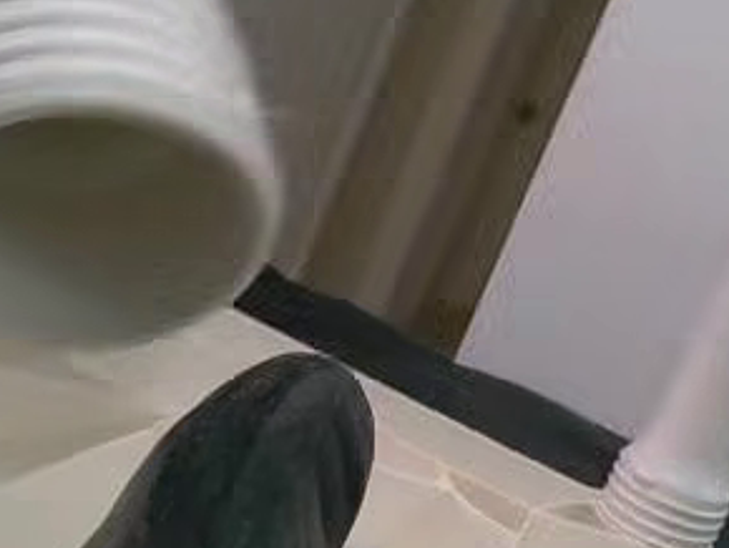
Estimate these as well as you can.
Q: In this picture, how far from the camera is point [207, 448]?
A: 3.0 in
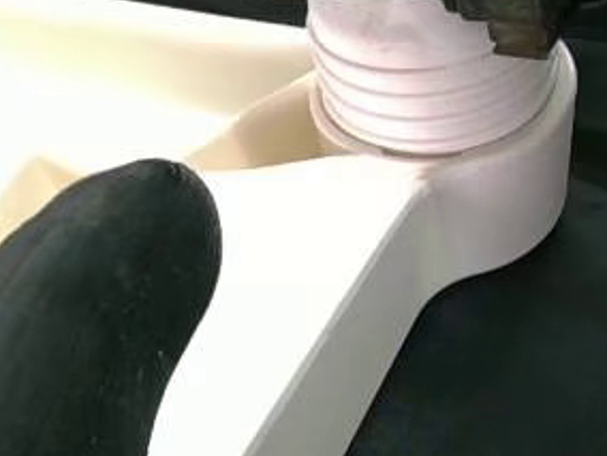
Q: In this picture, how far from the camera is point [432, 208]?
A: 7.0 in
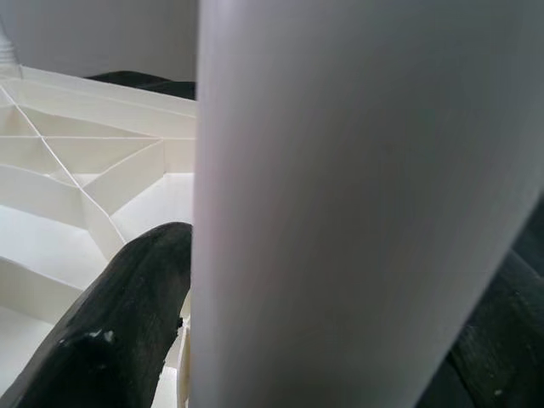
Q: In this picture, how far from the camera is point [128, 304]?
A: 2.4 in
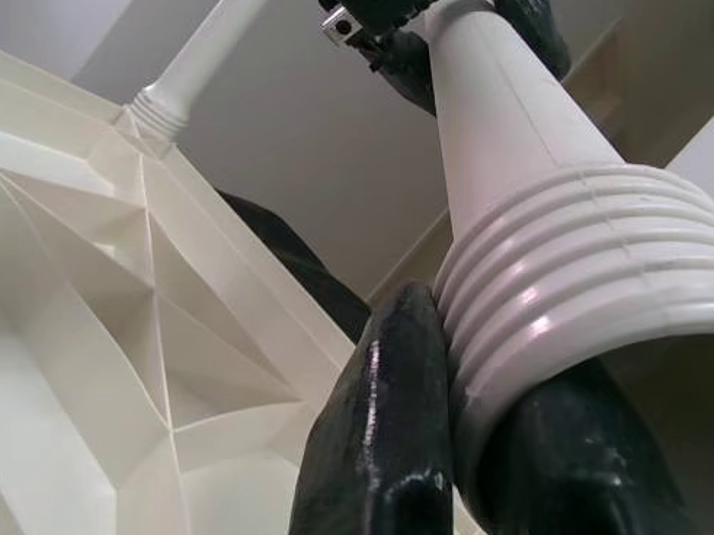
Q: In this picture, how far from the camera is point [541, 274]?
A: 2.6 in
